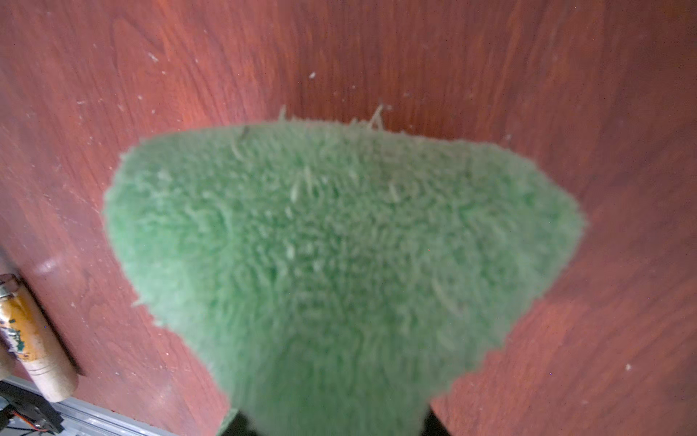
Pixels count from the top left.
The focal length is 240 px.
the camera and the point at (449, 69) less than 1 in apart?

Nope

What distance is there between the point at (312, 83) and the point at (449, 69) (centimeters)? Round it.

It comes to 4 cm.

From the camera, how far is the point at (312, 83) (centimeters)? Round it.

Roughly 8 cm.

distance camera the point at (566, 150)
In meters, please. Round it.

It's 0.07 m away.

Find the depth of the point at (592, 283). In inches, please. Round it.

Approximately 3 in.

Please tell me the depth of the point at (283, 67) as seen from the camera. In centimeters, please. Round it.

Somewhere near 8 cm.

